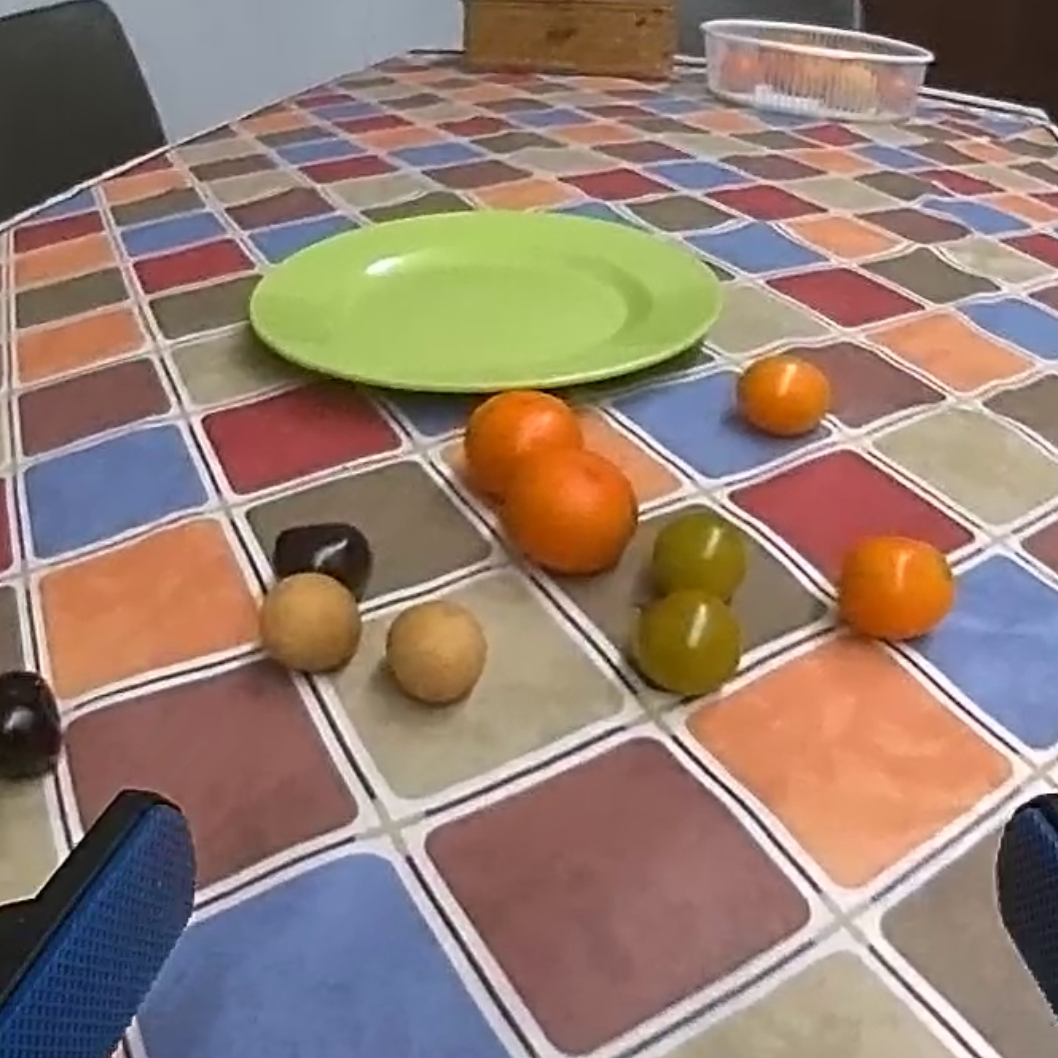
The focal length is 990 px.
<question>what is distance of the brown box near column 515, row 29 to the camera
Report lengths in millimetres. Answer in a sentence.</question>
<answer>The brown box near column 515, row 29 sits 1079 millimetres from the camera.</answer>
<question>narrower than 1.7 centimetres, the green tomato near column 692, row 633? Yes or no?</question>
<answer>No.</answer>
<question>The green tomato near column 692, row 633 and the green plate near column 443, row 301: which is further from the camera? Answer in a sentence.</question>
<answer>Ranking the green tomato near column 692, row 633 and the green plate near column 443, row 301 by depth, the farther comes out as the green plate.</answer>
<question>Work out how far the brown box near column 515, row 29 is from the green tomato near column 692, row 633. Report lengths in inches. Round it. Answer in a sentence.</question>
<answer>The brown box near column 515, row 29 and the green tomato near column 692, row 633 sit about 41 inches from each other.</answer>
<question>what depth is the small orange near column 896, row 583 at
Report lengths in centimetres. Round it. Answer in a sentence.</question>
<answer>The small orange near column 896, row 583 sits 27 centimetres from the camera.</answer>
